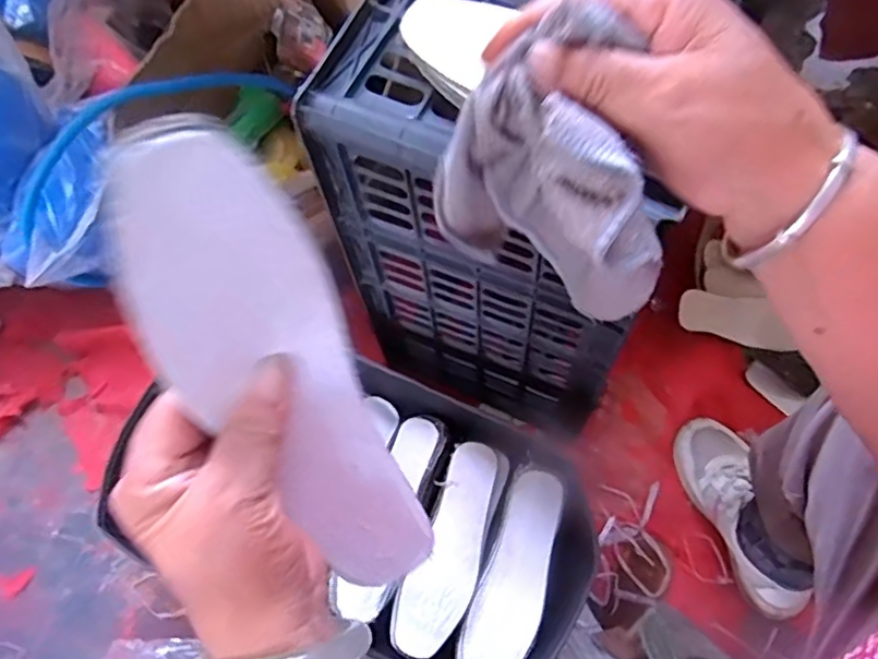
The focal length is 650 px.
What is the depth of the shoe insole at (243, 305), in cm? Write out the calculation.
Opposite edges: (142, 122), (375, 585)
True span ≈ 20.9 cm
Apparent span = sqrt((375 - 142)^2 + (585 - 122)^2) = 518 px
Depth = focal length * true span / apparent span = 650 * 20.9 / 518 = 26.2 cm
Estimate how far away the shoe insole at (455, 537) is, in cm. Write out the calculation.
Opposite edges: (493, 449), (409, 658)
True span ≈ 23.7 cm
Apparent span = sqrt((493 - 409)^2 + (658 - 449)^2) = 225 px
Depth = focal length * true span / apparent span = 650 * 23.7 / 225 = 68.5 cm
